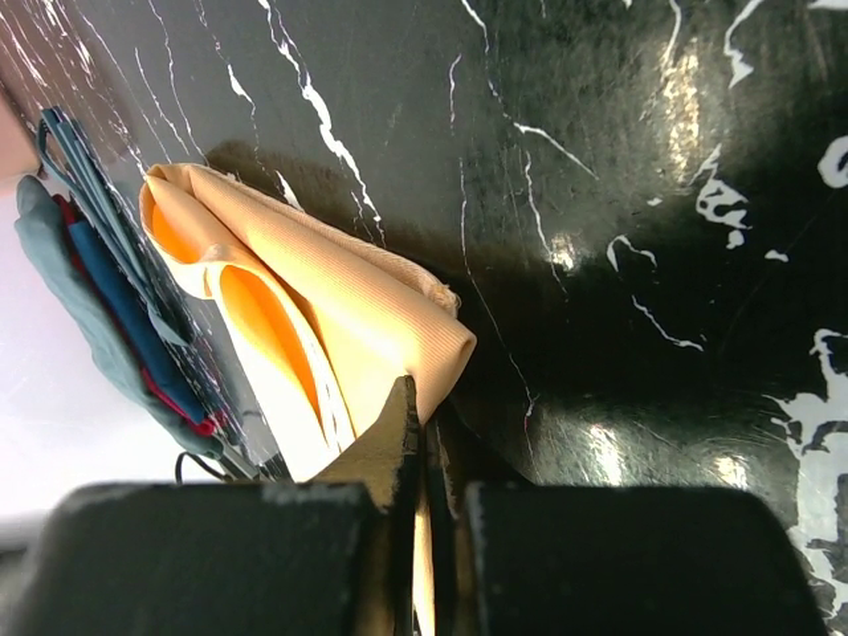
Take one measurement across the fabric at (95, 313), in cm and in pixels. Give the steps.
Real size ≈ 31.6 cm
Endpoints: (17, 198), (190, 451)
Size in pixels = sqrt((190 - 17)^2 + (451 - 198)^2) = 306 px
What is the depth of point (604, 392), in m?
0.10
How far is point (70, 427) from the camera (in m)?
0.77
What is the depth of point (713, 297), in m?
0.08
